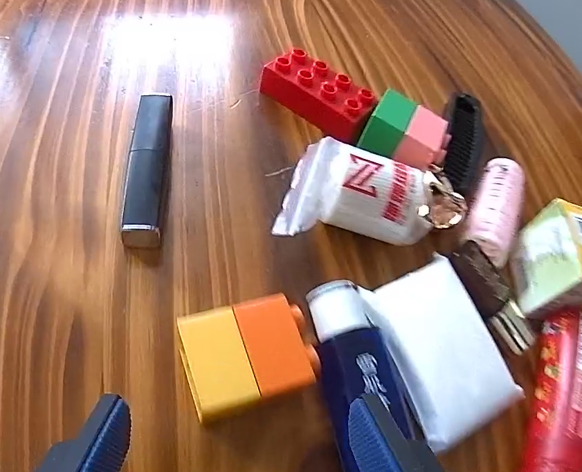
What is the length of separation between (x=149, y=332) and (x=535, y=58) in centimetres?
49.4

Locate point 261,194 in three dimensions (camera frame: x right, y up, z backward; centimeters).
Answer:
(-1.4, 2.0, -20.6)

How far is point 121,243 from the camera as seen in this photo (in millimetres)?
176

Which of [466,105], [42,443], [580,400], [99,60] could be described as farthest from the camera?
[466,105]

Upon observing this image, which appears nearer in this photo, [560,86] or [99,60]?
[99,60]

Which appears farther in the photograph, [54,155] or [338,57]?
[338,57]

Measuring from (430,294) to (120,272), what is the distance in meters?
0.132

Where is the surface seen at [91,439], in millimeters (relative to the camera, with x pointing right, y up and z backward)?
(-45, -46, -81)

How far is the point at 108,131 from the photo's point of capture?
20.8 cm

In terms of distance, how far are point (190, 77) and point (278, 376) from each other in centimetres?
19.0

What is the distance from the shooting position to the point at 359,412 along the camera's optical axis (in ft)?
0.353

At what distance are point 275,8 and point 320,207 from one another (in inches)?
8.58

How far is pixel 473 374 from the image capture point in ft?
0.528

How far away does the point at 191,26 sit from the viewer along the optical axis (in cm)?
27.5

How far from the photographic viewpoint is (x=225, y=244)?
7.34 inches

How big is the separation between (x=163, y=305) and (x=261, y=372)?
5.8 cm

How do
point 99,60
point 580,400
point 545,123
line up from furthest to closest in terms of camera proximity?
point 545,123
point 99,60
point 580,400

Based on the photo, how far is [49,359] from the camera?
142mm

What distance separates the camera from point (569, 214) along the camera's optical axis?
0.179 metres

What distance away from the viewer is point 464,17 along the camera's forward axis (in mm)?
405

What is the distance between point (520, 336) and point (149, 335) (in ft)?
0.550

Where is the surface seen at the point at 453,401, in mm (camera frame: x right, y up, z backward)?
(67, -64, -153)

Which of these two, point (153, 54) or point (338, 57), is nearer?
point (153, 54)
